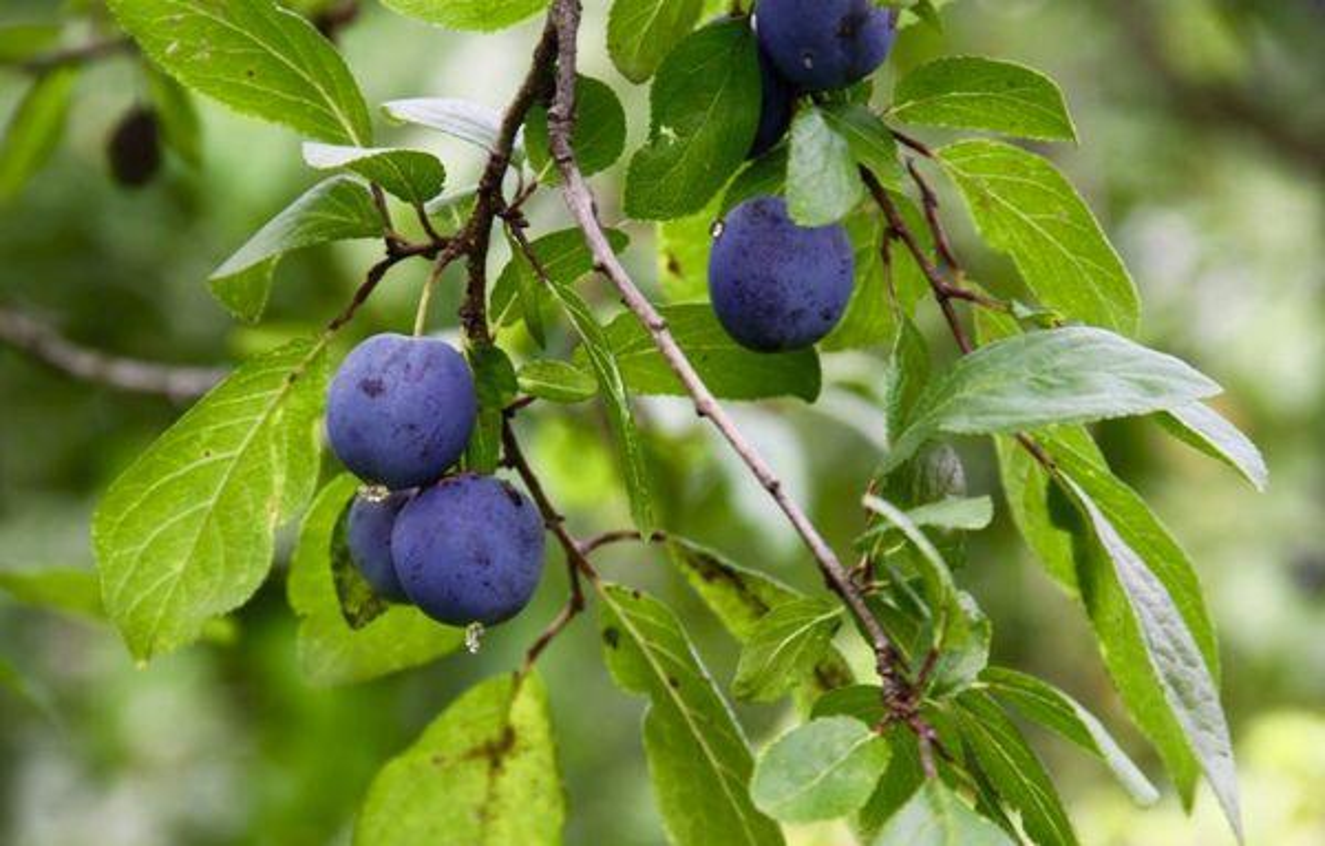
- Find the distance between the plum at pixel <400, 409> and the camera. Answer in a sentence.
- Seen from the camera, the plum at pixel <400, 409> lies at a depth of 0.562 meters.
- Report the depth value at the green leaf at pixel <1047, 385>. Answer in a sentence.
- Along the camera's viewing axis, the green leaf at pixel <1047, 385> is 0.542 meters out.
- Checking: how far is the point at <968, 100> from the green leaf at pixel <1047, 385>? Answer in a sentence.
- A string stretched from the point at <968, 100> to the green leaf at pixel <1047, 385> would measure 0.094 meters.
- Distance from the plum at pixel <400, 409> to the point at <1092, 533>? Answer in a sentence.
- Taking depth into account, the point at <1092, 533> and the plum at pixel <400, 409> are 0.152 meters apart.
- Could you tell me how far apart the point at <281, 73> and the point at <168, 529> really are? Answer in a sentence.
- The distance separating the point at <281, 73> and the point at <168, 529> is roughly 0.102 meters.
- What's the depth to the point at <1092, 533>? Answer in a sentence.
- The range from the camera to the point at <1092, 533> is 0.602 meters.
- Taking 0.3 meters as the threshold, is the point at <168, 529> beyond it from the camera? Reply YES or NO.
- YES
